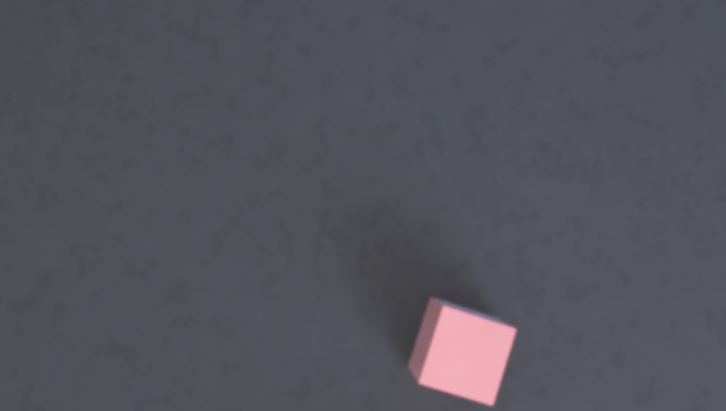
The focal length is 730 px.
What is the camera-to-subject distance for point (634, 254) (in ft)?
0.944

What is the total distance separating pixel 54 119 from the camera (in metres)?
0.274

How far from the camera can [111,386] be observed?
0.274 meters

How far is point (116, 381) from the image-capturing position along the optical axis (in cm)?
27.4

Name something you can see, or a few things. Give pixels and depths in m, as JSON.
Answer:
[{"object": "block", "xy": [462, 351], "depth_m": 0.255}]

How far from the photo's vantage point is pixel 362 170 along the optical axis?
0.281m

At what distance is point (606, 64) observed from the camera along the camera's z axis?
0.944ft
